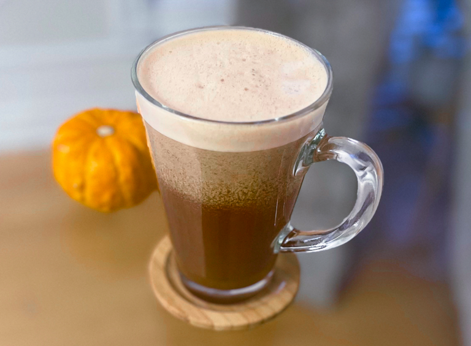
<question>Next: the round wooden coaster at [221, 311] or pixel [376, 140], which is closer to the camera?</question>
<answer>The round wooden coaster at [221, 311].</answer>
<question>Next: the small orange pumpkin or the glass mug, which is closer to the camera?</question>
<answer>The glass mug.</answer>
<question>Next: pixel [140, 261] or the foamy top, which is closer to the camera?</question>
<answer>The foamy top.</answer>
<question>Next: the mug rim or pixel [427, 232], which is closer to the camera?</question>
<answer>The mug rim.</answer>
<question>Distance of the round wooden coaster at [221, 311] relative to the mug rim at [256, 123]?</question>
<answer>12.2 centimeters.</answer>
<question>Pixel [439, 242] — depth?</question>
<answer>44.4 centimeters.</answer>
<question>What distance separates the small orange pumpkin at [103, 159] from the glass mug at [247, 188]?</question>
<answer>11.7 centimeters.</answer>
